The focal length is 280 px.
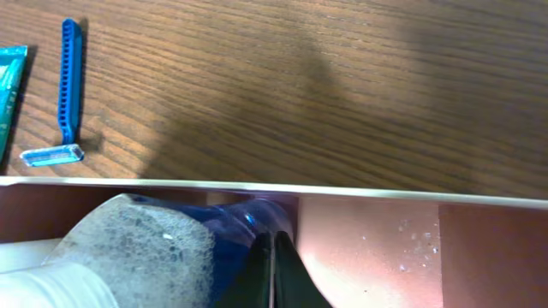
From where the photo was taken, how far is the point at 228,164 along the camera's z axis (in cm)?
17.7

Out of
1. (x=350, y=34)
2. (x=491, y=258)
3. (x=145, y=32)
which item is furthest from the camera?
(x=145, y=32)

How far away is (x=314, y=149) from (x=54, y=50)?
0.224m

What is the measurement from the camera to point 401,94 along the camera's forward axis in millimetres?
162

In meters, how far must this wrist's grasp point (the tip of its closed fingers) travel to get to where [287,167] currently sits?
0.079

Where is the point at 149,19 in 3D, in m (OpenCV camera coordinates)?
(-0.092, -0.101, 0.208)

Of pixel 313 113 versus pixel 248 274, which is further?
pixel 313 113

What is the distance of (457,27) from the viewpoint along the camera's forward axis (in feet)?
0.532

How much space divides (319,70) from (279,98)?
0.101 ft

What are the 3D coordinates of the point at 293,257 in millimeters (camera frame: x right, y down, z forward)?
(6, 28, 73)

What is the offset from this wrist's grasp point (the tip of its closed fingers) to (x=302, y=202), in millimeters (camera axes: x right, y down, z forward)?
(19, -6, 69)

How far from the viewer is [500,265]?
0.456 feet

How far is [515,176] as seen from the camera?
0.472ft

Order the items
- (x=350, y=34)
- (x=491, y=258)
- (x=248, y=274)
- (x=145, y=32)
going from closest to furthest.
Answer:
(x=248, y=274) < (x=491, y=258) < (x=350, y=34) < (x=145, y=32)

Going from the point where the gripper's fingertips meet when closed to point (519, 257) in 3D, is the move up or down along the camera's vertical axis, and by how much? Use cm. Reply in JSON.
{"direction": "down", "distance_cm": 1.8}

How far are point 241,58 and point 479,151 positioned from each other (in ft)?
0.497

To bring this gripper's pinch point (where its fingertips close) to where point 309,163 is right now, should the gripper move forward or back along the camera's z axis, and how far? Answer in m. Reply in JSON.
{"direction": "forward", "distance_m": 0.072}

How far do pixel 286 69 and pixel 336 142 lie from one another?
5.7 cm

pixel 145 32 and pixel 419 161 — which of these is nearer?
pixel 419 161

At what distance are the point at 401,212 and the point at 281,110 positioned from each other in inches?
3.59

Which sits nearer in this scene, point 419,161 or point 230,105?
point 419,161

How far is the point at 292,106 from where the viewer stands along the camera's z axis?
0.572 feet

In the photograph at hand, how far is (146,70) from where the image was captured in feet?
0.660

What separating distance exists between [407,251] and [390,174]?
0.042 metres

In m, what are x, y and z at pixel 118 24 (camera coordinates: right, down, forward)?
(-0.119, -0.100, 0.214)

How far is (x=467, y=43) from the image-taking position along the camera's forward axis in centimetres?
16.0

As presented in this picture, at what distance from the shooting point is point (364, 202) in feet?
0.513
